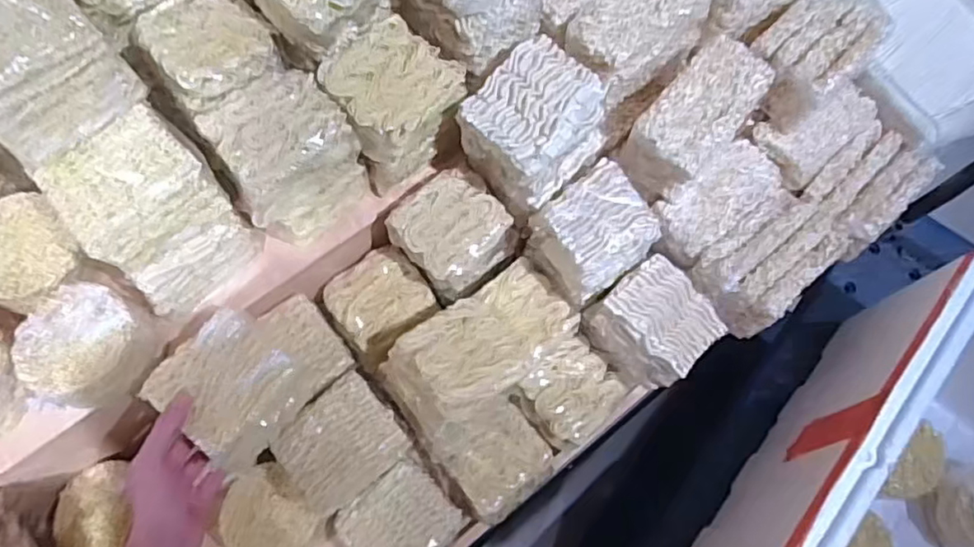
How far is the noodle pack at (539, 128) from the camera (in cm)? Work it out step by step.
Opposite edges: (479, 174), (595, 73)
Actual size ≈ 17.0 cm
Apparent size = √((595 − 479)² + (174 − 73)²) = 154 px
Focal length ≈ 640 px
Distance = focal length × actual size / apparent size = 640 × 17.0 / 154 = 70.6 cm
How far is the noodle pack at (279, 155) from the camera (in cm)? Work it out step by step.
Opposite edges: (246, 86), (329, 226)
Actual size ≈ 17.6 cm
Apparent size = √((329 − 246)² + (226 − 86)²) = 163 px
Distance = focal length × actual size / apparent size = 640 × 17.6 / 163 = 69.1 cm
